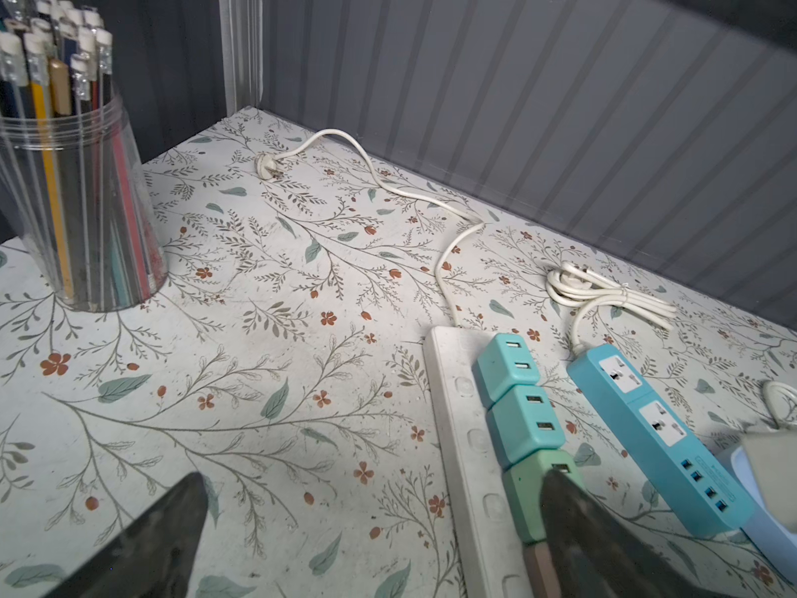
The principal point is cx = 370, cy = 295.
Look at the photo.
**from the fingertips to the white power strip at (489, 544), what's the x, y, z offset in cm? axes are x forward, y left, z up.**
11.8, -7.5, -9.4

